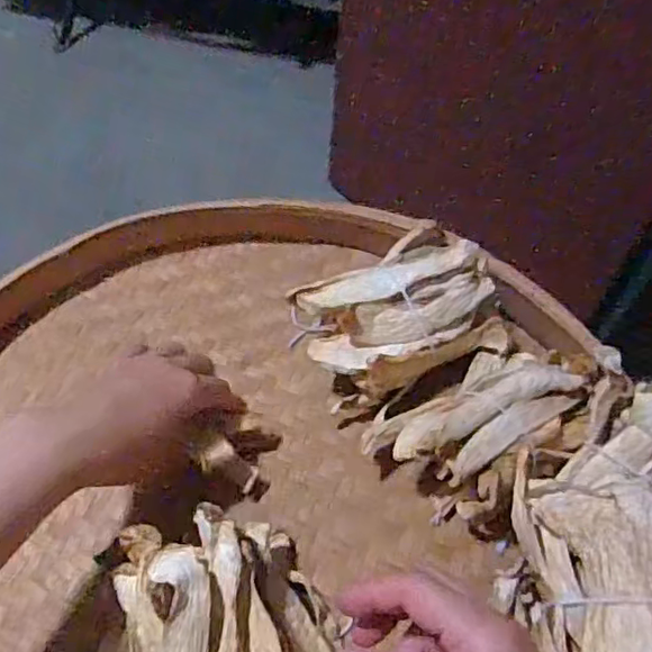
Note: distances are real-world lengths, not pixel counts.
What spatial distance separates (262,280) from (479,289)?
19.9 cm

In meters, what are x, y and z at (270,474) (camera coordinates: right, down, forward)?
(-0.039, 0.103, 0.460)

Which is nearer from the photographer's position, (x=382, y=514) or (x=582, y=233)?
(x=382, y=514)

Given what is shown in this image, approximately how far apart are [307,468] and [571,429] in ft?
0.593

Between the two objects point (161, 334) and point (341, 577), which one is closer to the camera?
point (341, 577)

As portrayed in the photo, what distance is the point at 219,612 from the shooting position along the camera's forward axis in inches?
13.23

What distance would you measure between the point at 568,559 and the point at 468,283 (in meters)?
0.215

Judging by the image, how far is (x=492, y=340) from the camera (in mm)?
491

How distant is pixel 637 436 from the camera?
387 mm

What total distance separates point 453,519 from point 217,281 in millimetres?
283

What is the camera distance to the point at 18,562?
0.428 metres

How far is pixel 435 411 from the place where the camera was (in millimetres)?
445

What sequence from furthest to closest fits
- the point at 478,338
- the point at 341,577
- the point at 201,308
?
the point at 201,308, the point at 478,338, the point at 341,577

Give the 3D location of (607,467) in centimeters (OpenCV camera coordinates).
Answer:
(16.6, 8.3, 39.1)

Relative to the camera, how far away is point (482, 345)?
0.493 metres

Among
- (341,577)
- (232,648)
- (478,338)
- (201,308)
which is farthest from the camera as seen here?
(201,308)

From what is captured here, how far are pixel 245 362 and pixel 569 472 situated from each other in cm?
25.2

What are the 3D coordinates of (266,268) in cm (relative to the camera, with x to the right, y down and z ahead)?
(-5.3, -5.2, 59.4)

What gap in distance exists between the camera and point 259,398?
0.507 m

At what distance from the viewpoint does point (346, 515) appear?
44.9cm

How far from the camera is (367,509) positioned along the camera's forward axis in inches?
17.76

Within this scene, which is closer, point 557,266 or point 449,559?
point 449,559

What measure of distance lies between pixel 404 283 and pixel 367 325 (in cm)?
4.3
